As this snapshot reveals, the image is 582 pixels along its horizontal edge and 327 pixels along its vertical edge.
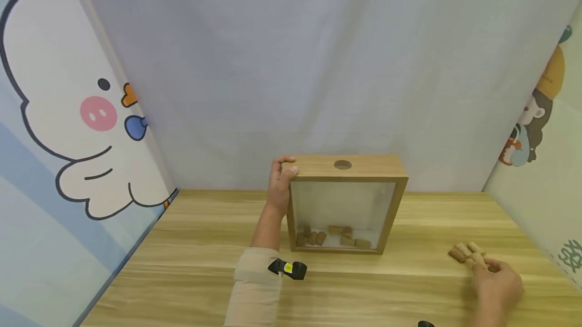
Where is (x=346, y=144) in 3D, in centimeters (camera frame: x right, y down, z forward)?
(15.1, -6.4, 67.9)

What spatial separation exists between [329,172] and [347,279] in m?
0.286

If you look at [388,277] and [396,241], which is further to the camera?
[396,241]

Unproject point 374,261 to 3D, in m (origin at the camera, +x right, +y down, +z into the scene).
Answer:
(0.186, 0.251, 0.542)

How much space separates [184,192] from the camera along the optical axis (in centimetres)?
81.3

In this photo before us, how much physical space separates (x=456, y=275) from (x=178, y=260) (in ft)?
2.097

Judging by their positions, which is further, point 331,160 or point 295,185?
point 295,185

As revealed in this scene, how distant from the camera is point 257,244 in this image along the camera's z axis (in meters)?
0.389

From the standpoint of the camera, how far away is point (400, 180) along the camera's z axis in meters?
0.410

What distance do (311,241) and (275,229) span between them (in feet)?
0.706

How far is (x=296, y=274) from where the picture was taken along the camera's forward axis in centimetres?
40.0

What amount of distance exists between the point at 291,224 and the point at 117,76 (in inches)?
23.05

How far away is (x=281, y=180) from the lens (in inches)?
16.22

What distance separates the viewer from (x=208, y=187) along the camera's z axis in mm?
820

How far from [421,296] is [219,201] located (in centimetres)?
61.3

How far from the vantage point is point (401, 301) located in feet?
1.525

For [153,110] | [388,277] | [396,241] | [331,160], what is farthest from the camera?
[153,110]

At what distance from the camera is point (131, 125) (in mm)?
618

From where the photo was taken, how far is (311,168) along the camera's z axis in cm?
43.2

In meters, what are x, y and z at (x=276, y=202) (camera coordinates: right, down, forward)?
(-0.033, 0.075, 0.410)

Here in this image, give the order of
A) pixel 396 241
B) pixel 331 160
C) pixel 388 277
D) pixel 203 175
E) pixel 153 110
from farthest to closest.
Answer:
1. pixel 203 175
2. pixel 153 110
3. pixel 396 241
4. pixel 388 277
5. pixel 331 160

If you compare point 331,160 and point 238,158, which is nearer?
point 331,160

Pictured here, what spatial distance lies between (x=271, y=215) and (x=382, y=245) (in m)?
0.299
